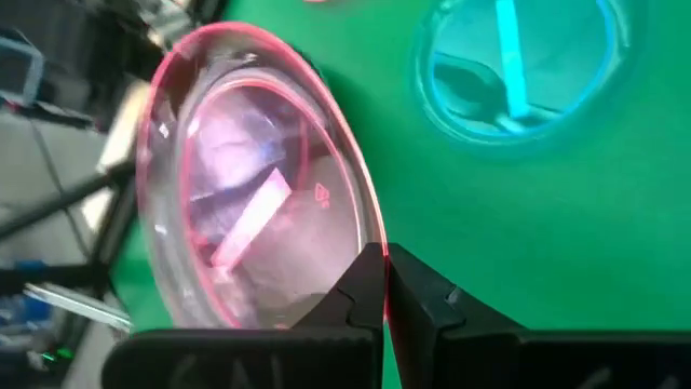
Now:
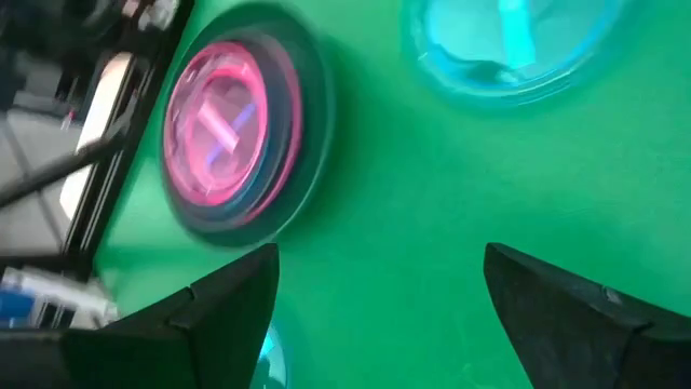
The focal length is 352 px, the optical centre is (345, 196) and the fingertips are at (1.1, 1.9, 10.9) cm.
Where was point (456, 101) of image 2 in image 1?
[458, 145]
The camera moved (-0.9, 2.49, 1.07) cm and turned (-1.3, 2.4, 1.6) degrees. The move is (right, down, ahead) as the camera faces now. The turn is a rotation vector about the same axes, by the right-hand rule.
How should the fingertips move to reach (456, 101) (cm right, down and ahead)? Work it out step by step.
In image 1: (458, 145)
Lens distortion: small
Corrected for the turn = (458, 145) rotated by (1.3, -2.4, -1.6) degrees = (441, 135)
Disparity in y = 135 - 101 = 34 px
Pixels from centre = 135 - 196 = -61 px
Depth = (focal length · move down - pixels from centre · move ahead) / disparity = (352 · 2.49 - (-61) · 1.07) / 34 = (876.48 - (-65.27)) / 34 = 941.75 / 34 = 27.7 cm
Right of the camera = (x - centre x) · depth / focal length = (456 - 345) · 27.7 / 352 = 8.7 cm
Down from the camera = (y - centre y) · depth / focal length = (101 - 196) · 27.7 / 352 = -7.5 cm
From the fingertips = (right, down, depth) - fingertips = (8.7, -7.5, 27.7) - (1.1, 1.9, 10.9) = (7.6, -9.4, 16.8) cm
If I closed now, would that point be between the fingertips? no
